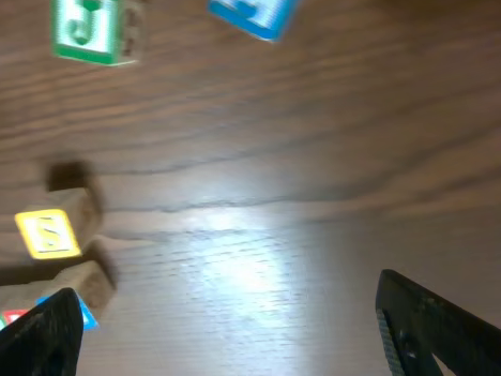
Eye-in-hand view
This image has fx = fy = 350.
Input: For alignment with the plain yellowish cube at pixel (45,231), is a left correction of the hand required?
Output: yes
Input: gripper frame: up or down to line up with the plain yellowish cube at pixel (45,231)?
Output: down
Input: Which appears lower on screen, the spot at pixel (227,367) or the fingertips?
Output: the spot at pixel (227,367)
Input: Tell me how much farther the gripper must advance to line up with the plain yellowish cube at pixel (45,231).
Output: 9.1 cm
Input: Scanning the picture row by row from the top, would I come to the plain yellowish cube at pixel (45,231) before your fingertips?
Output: yes
